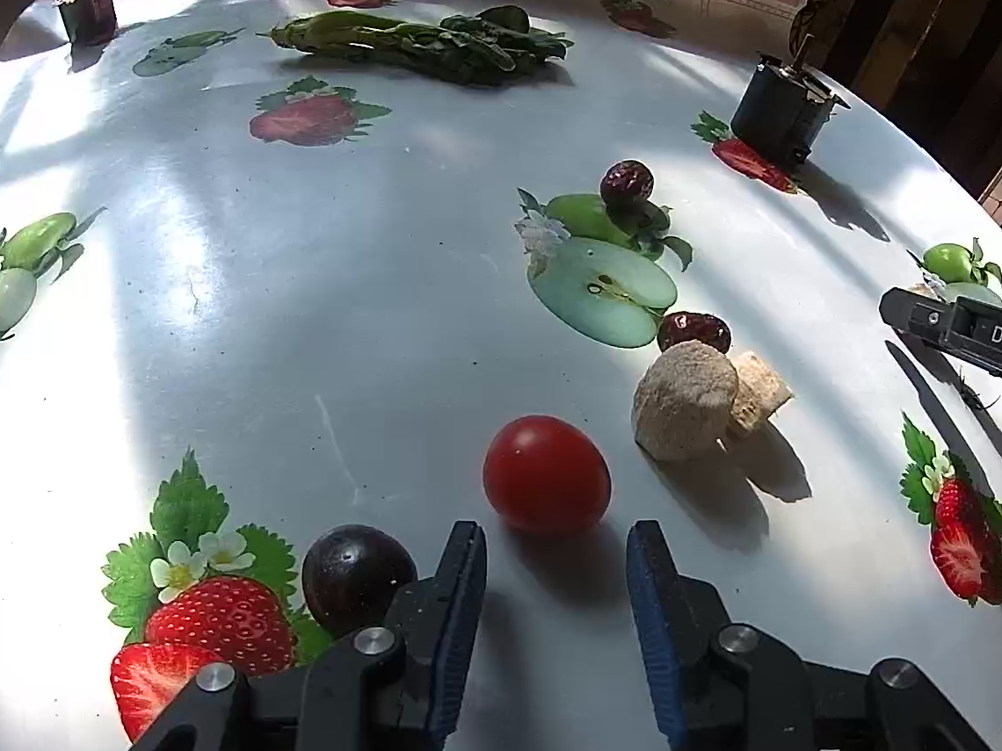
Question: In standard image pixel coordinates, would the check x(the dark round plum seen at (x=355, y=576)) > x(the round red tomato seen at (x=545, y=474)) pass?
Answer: no

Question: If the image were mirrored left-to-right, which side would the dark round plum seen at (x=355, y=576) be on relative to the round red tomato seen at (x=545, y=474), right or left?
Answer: right

